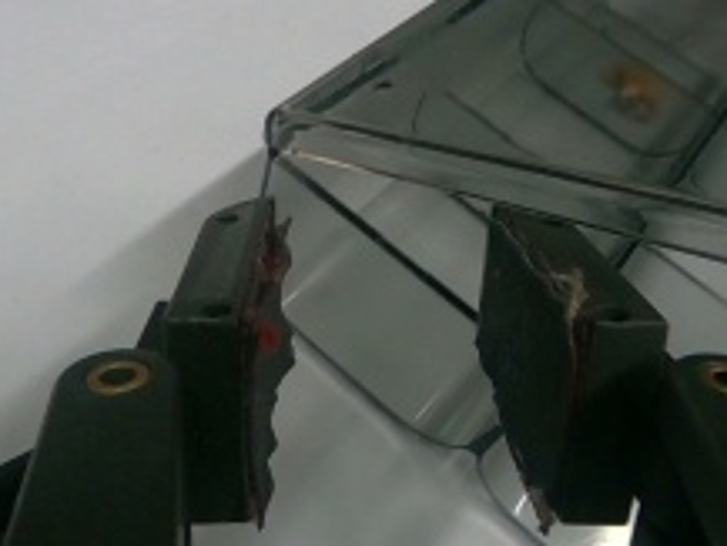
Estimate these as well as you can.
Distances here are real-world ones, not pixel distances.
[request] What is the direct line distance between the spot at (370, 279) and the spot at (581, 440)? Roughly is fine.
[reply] 93mm
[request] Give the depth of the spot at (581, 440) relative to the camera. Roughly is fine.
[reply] 79mm
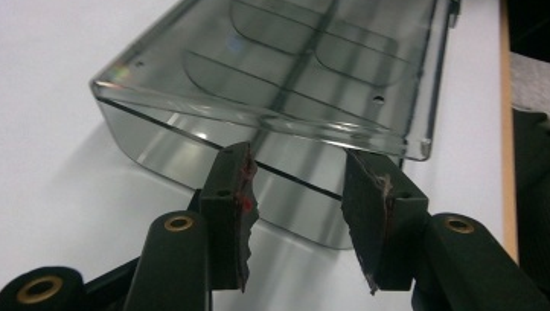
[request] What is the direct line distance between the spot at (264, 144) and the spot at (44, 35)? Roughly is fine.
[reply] 162mm
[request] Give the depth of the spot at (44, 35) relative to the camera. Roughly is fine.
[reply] 209mm
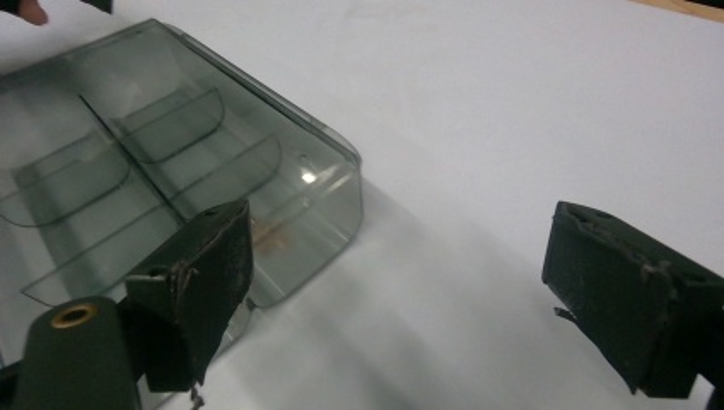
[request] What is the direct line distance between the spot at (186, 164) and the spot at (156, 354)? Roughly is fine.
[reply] 165mm
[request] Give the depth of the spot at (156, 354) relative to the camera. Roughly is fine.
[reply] 64mm
